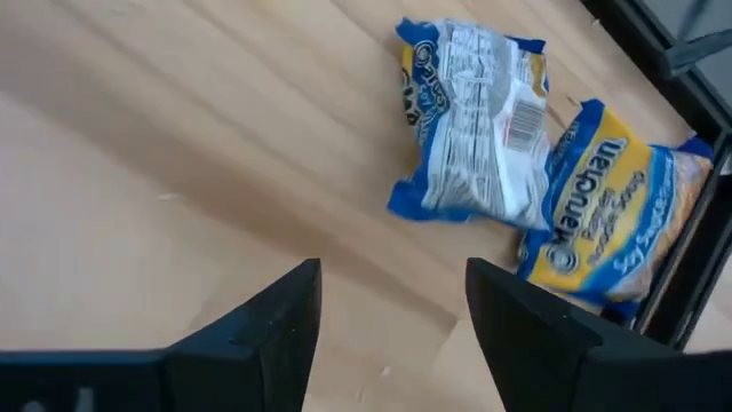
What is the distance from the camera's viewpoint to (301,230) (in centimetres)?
22.5

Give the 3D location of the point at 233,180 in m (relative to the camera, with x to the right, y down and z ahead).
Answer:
(-0.074, -0.016, 0.212)

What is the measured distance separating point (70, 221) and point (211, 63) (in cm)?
11.0

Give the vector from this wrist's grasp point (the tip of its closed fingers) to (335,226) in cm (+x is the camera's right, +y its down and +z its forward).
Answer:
(-2.8, -0.8, 12.2)

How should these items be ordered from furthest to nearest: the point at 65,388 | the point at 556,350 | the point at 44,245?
1. the point at 44,245
2. the point at 556,350
3. the point at 65,388

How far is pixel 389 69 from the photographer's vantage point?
236 millimetres

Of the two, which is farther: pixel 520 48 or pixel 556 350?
pixel 520 48

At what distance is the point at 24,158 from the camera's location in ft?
0.596

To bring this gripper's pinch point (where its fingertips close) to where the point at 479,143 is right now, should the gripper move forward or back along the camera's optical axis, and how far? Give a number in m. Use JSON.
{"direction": "forward", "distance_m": 0.098}

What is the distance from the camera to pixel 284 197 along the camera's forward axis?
221 mm

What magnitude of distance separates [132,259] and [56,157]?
6.2 cm

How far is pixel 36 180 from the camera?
184mm

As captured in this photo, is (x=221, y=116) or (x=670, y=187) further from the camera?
(x=670, y=187)

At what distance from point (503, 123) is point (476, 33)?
0.053m

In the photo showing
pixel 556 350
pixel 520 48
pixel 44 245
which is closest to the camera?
pixel 556 350

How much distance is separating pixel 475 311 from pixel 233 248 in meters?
0.155

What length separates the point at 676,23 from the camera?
28.8 centimetres

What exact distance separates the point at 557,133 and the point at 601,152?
44 mm

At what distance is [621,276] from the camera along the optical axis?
25.1 cm

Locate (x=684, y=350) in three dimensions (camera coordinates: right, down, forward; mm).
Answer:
(287, 127, 328)

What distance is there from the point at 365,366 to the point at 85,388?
22.7 centimetres

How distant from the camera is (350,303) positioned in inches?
9.34

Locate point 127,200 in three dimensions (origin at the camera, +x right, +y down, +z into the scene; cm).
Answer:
(-12.5, -0.4, 19.6)

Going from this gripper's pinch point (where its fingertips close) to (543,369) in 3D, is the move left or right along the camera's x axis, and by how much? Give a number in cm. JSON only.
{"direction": "right", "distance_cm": 2.4}

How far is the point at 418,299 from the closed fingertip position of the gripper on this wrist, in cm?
15.1

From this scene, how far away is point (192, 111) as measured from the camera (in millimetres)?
203

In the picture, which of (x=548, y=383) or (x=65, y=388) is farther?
(x=548, y=383)
